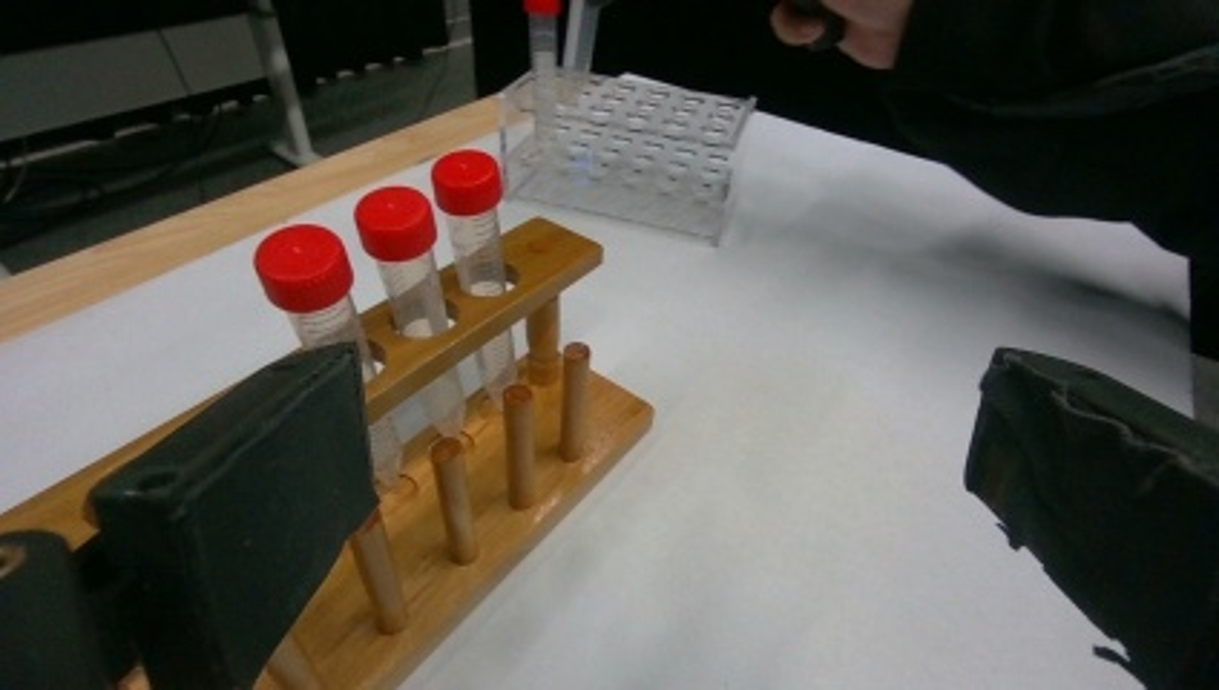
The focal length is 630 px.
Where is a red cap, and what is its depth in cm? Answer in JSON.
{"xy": [303, 265], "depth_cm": 14.7}
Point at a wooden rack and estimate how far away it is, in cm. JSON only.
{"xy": [360, 656], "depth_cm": 19.1}
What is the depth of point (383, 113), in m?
2.062
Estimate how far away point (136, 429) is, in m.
0.271
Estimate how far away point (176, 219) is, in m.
0.435
